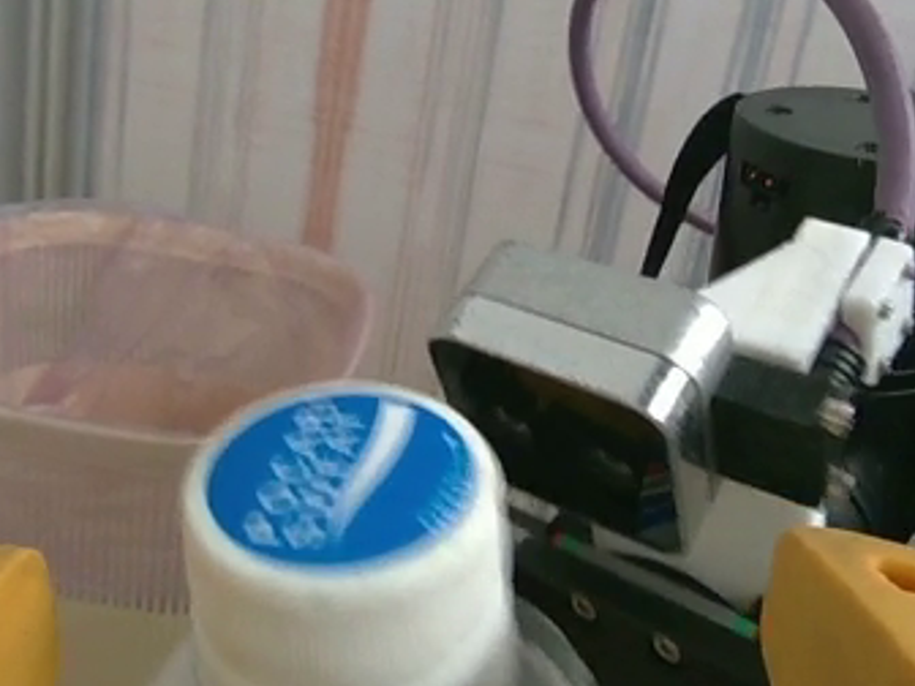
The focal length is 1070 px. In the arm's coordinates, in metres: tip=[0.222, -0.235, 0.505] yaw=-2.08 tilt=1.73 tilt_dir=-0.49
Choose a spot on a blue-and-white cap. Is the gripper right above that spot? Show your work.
Blue-and-white cap: pixel (341, 502)
Spot straight below the gripper: (401, 581)
Error right in the image ≈ -0.006 m
Error up in the image ≈ -0.007 m (as if seen from straight overhead; perspective puts the point's pixel above the landing spot)
Image right, in the arm's axes = (cos(yaw), sin(yaw)) = (cos(-2.08), sin(-2.08)) = (-0.487, -0.873)
Image up, in the arm's axes = (-sin(yaw), cos(yaw)) = (0.873, -0.487)
Move = error right × image right + error up × image up = -0.006 × (-0.487, -0.873) + (-0.007) × (0.873, -0.487) = (-0.003, 0.009) m
Goal = tip + move = (0.222, -0.235) + (-0.003, 0.009) = (0.219, -0.226) m
Distance to move = √((-0.003)² + 0.009²) = 0.009 m
Lined up (within 0.02 m)? 0.009 < 0.02, so yes
